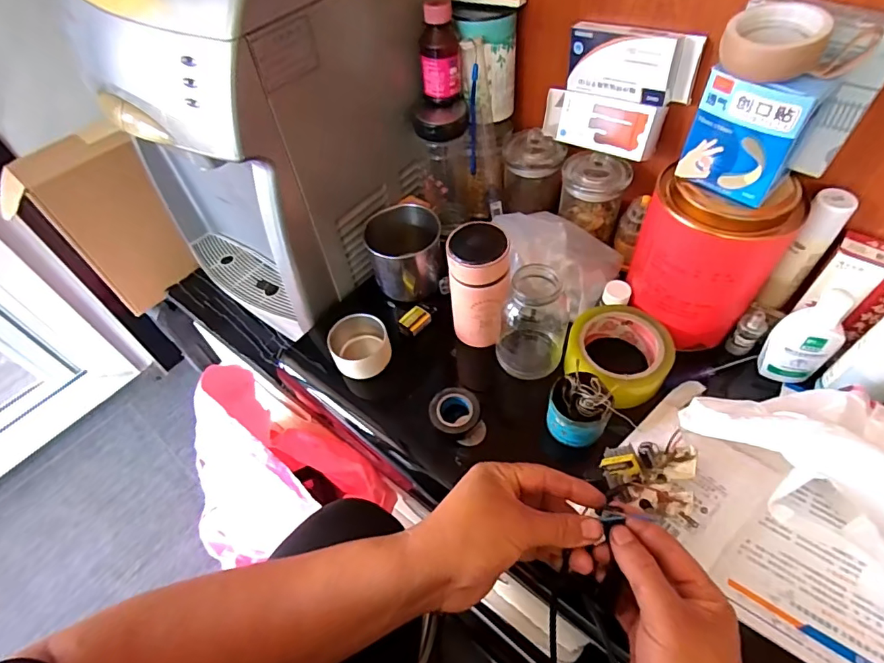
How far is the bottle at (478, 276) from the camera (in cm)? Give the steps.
Edge pixels: (478, 221), (478, 348)
Actual size: about 14.0 cm
Apparent size = 348 - 221 = 127 px
Focal length: about 480 px
Depth = focal length * actual size / apparent size = 480 * 14.0 / 127 = 52.9 cm
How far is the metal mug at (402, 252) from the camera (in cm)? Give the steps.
Edge pixels: (402, 203), (402, 302)
Actual size: about 12.7 cm
Apparent size = 302 - 203 = 99 px
Depth = focal length * actual size / apparent size = 480 * 12.7 / 99 = 61.6 cm
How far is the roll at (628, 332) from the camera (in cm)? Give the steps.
Edge pixels: (574, 321), (663, 383)
Actual size: about 11.6 cm
Apparent size = sqrt((663 - 574)^2 + (383 - 321)^2) = 108 px
Depth = focal length * actual size / apparent size = 480 * 11.6 / 108 = 51.6 cm
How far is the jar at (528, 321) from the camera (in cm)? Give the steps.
Edge pixels: (547, 265), (523, 380)
Actual size: about 12.3 cm
Apparent size = sqrt((547 - 523)^2 + (380 - 265)^2) = 117 px
Depth = focal length * actual size / apparent size = 480 * 12.3 / 117 = 50.5 cm
